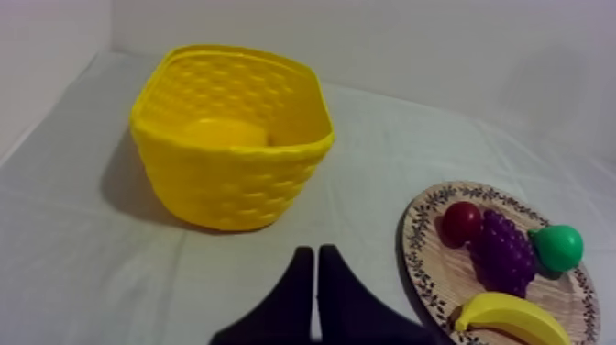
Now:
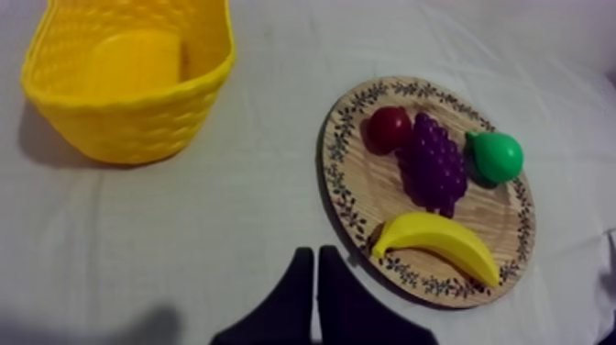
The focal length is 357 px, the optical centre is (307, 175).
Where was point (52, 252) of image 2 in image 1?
[120, 294]
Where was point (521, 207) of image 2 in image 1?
[584, 294]
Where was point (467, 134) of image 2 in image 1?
[528, 232]
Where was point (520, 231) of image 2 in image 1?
[585, 315]
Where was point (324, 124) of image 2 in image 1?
[402, 218]
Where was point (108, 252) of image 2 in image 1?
[183, 306]
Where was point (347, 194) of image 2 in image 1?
[427, 278]
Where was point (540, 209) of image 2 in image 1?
[601, 297]
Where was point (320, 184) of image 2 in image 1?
[400, 270]
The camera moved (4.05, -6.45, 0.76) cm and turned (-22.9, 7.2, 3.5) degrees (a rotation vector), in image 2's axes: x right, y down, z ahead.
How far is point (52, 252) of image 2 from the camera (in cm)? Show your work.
In image 1: (120, 294)
Lens distortion: too large to triangulate
Depth ≈ 26.1 cm
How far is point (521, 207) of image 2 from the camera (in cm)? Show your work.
In image 1: (584, 294)
Lens distortion: too large to triangulate
Depth ≈ 43.6 cm
